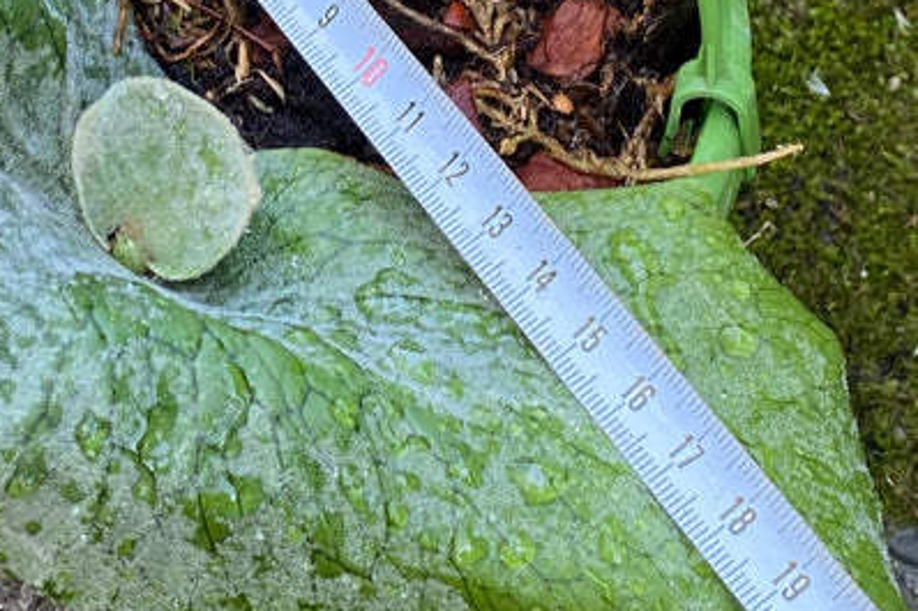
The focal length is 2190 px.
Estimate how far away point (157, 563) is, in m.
0.318
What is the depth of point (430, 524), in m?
0.321
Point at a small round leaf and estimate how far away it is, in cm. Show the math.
Pixel: (162, 178)
Edge pixels: (114, 86), (211, 268)
Span in pixels = sqrt((211 - 114)**2 + (268 - 86)**2) = 206 px
Actual span ~ 3.3 cm
Depth = focal length * actual span / span in pixels = 2190 * 3.3 / 206 = 35.1 cm
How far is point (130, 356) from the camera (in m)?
0.315
